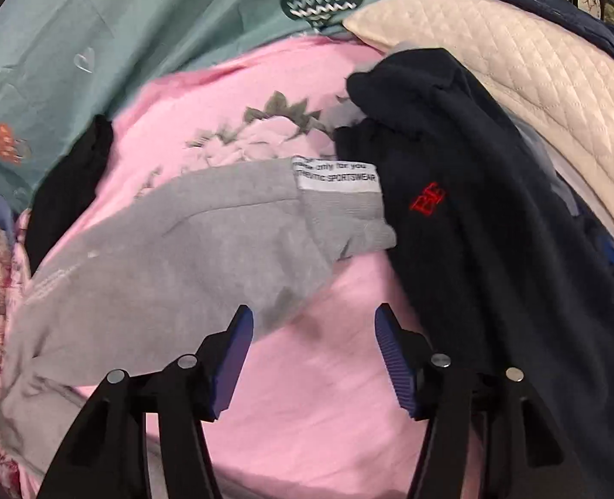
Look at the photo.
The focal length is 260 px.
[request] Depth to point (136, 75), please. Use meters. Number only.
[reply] 0.307
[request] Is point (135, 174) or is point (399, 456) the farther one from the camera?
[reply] point (135, 174)
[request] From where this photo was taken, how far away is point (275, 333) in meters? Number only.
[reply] 0.172
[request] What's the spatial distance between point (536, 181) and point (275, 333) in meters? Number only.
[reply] 0.206
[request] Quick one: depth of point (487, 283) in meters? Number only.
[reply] 0.123
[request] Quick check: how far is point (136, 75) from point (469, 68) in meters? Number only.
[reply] 0.486
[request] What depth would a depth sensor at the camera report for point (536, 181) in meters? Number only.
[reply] 0.118
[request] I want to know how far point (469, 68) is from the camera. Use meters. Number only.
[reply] 0.157
